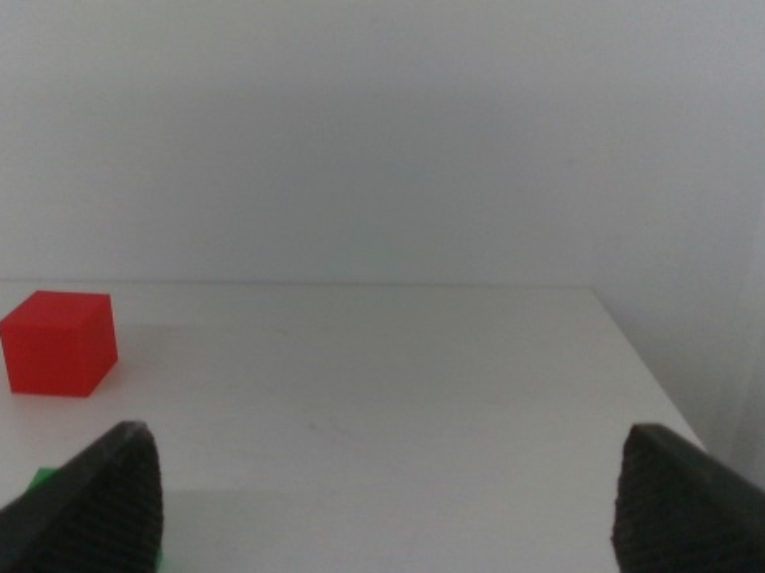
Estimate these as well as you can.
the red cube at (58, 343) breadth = 72 millimeters.
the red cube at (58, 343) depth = 490 millimeters.
